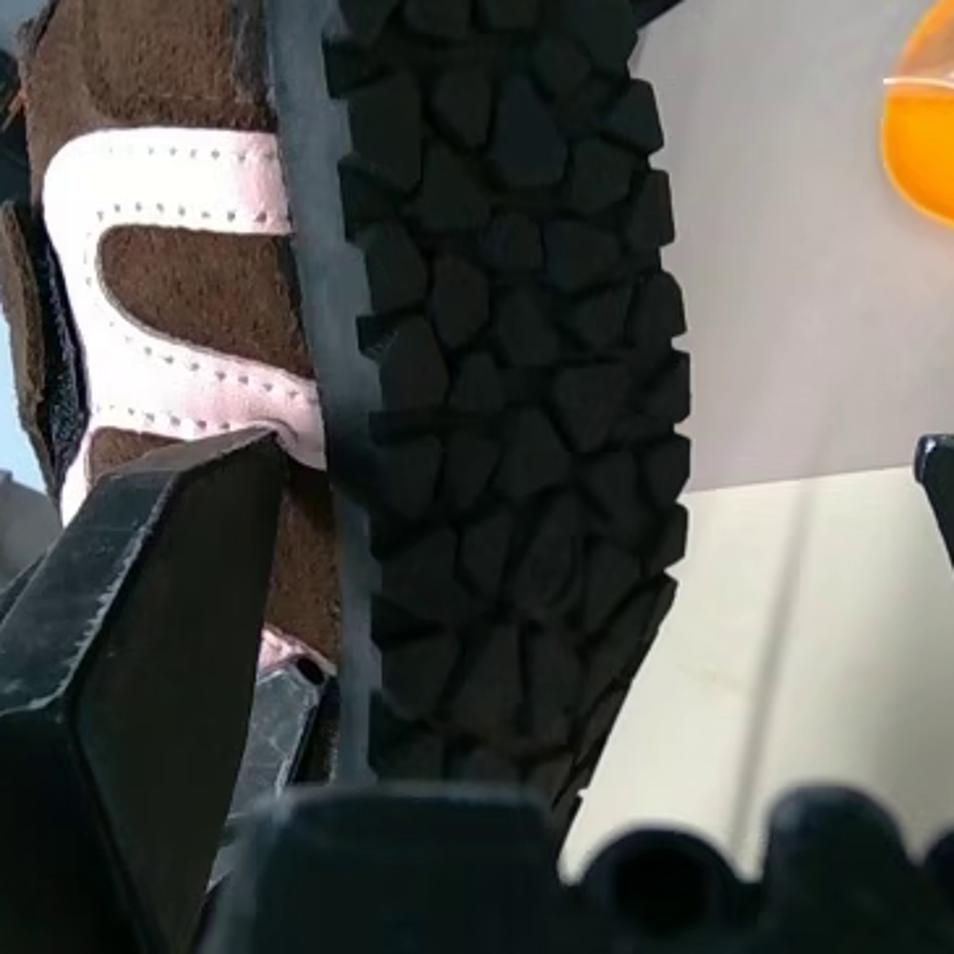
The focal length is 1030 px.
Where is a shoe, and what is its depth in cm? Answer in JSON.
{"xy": [348, 207], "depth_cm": 10.3}
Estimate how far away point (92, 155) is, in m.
0.118
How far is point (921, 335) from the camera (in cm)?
38.4
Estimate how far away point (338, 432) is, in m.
0.108
